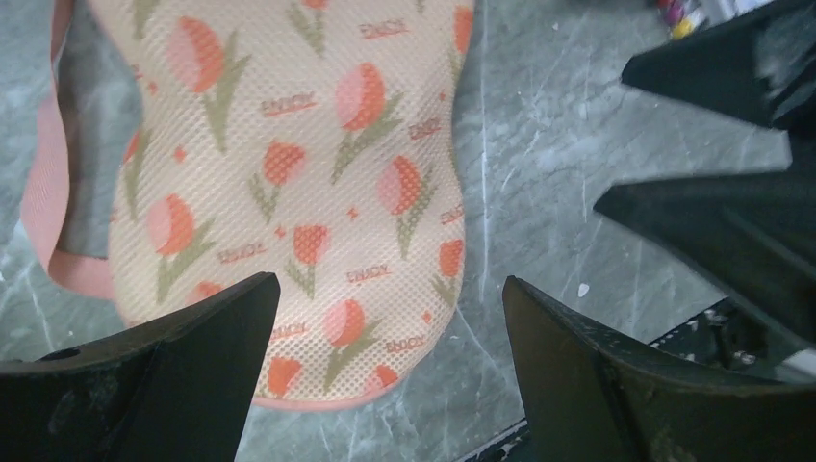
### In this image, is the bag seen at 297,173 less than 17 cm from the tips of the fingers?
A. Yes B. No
A.

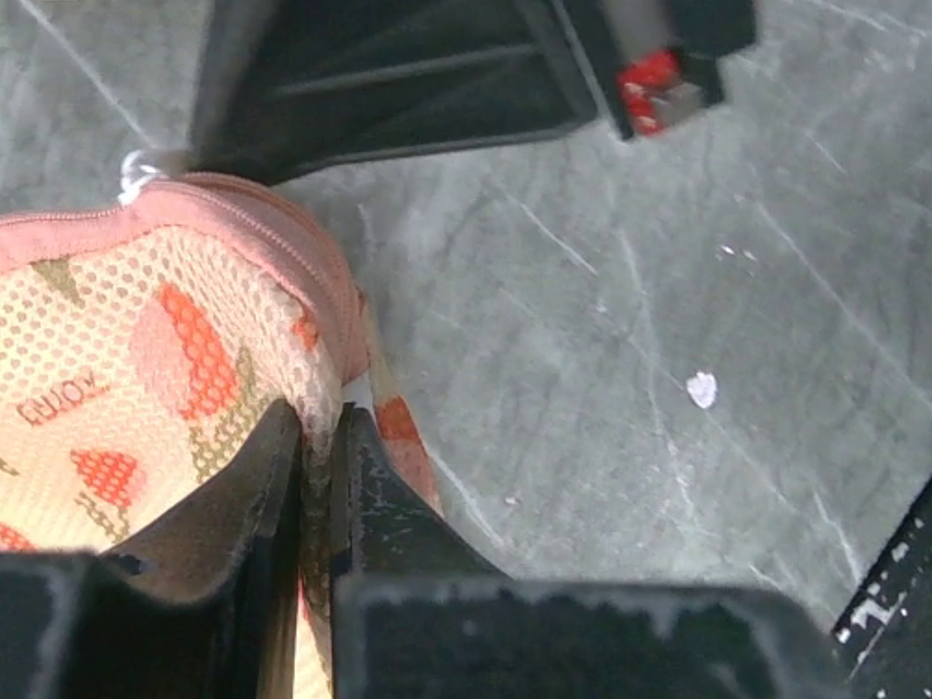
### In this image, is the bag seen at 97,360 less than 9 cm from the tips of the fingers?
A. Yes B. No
A.

